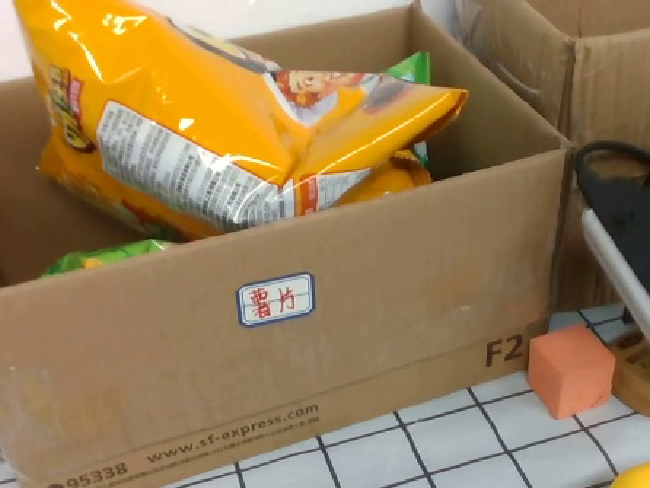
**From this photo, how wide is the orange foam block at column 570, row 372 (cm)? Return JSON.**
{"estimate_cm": 5.0}

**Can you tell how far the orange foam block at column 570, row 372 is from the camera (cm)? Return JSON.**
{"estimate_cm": 50.0}

